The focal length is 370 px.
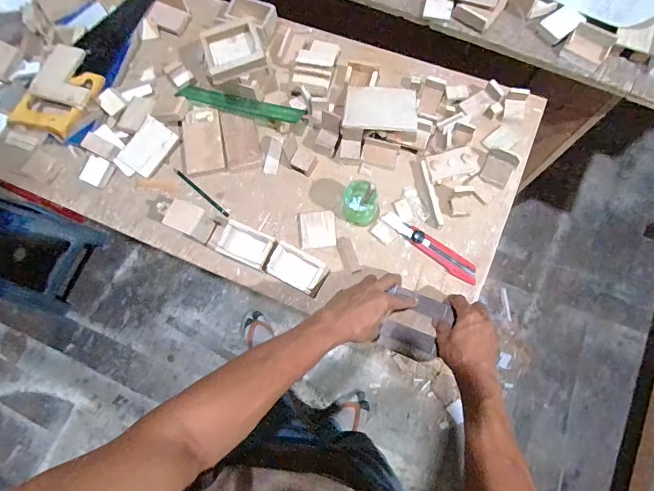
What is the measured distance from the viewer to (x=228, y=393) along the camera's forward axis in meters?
0.36

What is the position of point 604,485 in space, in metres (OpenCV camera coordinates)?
(0.991, 0.858, 1.329)

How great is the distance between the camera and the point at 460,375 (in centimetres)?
48.2

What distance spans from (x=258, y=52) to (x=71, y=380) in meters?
1.44

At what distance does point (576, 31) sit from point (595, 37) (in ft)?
0.12

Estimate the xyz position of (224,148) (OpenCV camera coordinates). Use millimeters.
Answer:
(-192, -183, 699)

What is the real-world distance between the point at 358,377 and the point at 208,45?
1170 mm

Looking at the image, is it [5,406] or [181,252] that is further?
[5,406]

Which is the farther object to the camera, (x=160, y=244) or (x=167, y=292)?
(x=167, y=292)

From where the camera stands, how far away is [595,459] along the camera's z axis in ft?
4.38

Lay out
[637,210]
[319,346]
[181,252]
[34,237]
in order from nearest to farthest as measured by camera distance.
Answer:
1. [319,346]
2. [181,252]
3. [34,237]
4. [637,210]

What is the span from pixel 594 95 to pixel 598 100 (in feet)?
0.06

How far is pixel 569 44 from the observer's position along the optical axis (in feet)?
2.26

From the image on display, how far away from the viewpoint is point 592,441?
4.455 feet

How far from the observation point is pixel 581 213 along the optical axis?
1528 mm

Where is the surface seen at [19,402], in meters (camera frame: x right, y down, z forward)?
(-1.186, 0.605, 1.433)

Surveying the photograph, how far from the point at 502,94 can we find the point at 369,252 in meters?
0.37

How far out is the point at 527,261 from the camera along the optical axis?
4.860ft

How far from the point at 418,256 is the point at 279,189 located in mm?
279

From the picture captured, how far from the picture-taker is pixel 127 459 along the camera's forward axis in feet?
0.91

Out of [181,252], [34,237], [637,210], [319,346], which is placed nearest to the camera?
[319,346]

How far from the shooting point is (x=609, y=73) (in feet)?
2.27

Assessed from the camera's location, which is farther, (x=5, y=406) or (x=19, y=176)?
(x=5, y=406)
